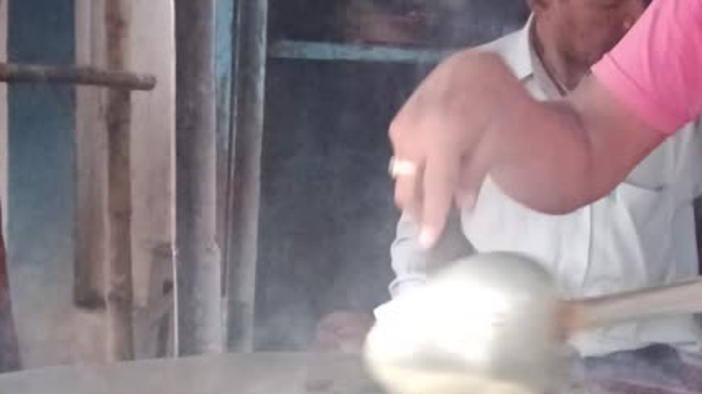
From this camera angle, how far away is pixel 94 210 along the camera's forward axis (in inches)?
120

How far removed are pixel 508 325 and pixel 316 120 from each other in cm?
180

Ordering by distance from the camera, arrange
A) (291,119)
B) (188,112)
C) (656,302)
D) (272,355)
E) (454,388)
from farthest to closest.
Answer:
1. (291,119)
2. (188,112)
3. (272,355)
4. (454,388)
5. (656,302)

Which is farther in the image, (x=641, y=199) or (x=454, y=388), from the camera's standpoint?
(x=641, y=199)

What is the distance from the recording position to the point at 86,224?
305 centimetres

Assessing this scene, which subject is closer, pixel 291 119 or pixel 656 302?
pixel 656 302

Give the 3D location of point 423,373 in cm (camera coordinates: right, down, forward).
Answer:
(8, 18, 129)

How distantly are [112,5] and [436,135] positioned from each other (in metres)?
1.79

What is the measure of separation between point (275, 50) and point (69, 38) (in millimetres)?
610

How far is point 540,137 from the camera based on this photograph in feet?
4.92

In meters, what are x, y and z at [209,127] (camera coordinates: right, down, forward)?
(-0.28, -0.14, 2.49)

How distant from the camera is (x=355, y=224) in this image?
3.09 metres

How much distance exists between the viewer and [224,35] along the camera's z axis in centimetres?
268

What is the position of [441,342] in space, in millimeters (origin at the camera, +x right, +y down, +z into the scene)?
(91, 147, 1254)

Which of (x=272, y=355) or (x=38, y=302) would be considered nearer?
(x=272, y=355)

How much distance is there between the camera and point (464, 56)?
4.70 feet

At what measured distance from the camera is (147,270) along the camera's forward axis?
3242 millimetres

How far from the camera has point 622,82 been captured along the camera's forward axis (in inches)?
60.5

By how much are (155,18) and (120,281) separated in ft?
2.14

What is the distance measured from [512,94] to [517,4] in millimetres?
1628

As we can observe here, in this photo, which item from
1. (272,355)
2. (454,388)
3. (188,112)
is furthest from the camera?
(188,112)

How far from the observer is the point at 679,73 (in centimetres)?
152

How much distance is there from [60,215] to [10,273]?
19 cm
